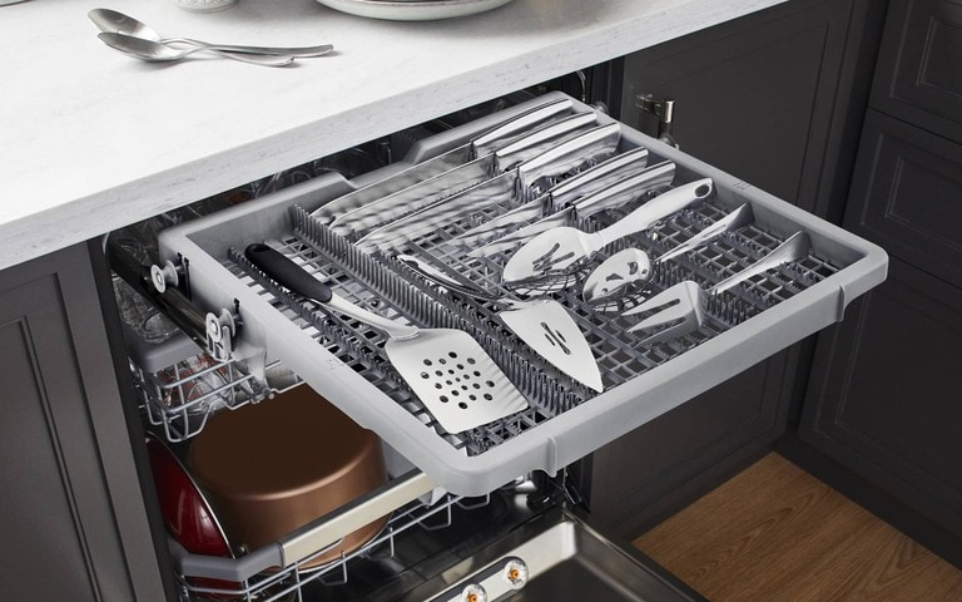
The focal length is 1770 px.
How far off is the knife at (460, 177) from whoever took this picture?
Looks like 1.87 m.

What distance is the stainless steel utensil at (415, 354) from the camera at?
Roughly 1.61 m from the viewpoint.

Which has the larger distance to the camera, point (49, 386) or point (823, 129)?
The more distant is point (823, 129).

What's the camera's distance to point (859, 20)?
About 2.32 m.

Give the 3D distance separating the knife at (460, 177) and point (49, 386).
Somewhere around 0.48 m.

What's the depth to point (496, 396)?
Roughly 1.58 m from the viewpoint.

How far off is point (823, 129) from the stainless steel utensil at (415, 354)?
Somewhere around 0.98 m.

